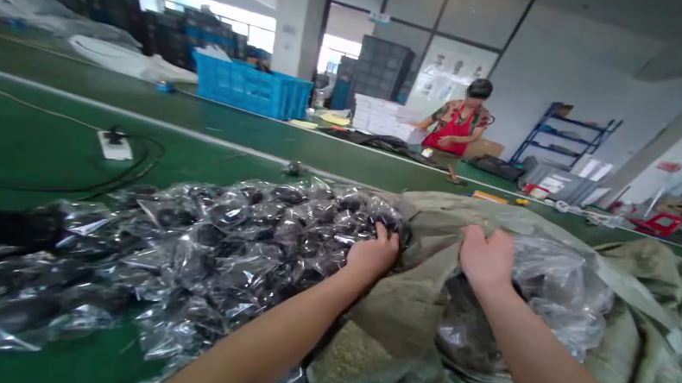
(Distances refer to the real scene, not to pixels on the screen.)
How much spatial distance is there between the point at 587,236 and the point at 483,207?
4.287 ft

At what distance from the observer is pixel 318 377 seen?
277 mm

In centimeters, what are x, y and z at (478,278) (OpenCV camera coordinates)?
(15.3, 12.8, 26.4)

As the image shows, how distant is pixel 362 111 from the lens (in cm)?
218.3

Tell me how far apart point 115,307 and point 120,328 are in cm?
3.6

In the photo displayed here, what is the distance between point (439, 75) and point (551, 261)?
15.511 ft

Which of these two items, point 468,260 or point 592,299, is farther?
point 592,299

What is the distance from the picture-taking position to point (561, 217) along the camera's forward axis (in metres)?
1.27

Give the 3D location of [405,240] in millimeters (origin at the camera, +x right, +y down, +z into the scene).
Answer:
(131, 132, 519)

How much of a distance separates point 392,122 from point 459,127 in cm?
54.5

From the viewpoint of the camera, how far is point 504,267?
26.2 cm

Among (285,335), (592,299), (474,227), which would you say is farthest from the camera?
(592,299)

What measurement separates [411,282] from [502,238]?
0.14 m

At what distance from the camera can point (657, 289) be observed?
53.8 centimetres

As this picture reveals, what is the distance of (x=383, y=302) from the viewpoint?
1.081 ft

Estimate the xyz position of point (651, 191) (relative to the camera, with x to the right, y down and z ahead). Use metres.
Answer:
(5.639, -0.071, 3.953)

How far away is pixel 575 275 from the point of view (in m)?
0.41

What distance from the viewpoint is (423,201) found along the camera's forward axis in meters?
0.49

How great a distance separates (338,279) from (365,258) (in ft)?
0.22

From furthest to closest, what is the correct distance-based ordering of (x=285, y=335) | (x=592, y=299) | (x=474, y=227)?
(x=592, y=299) > (x=474, y=227) > (x=285, y=335)

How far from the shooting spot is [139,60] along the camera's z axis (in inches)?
77.43

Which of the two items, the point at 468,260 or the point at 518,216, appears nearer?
the point at 468,260
